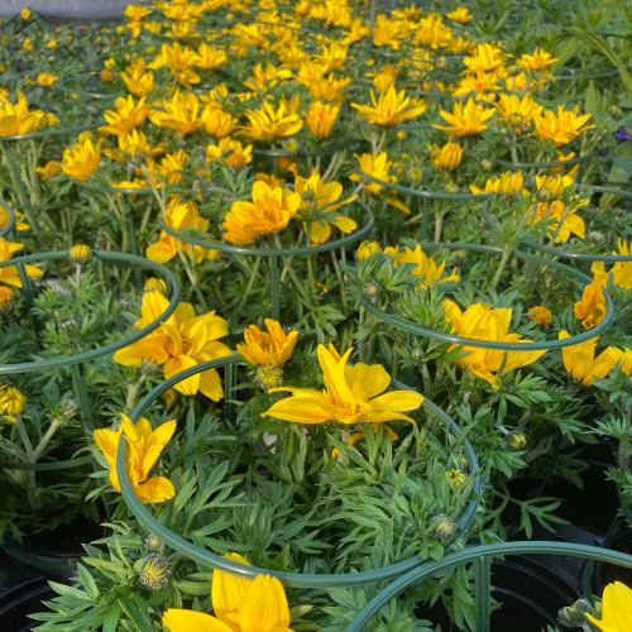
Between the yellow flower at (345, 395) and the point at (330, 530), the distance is 85 mm.
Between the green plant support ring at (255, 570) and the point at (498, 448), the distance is 204 mm.
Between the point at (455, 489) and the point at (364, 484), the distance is 68 mm.
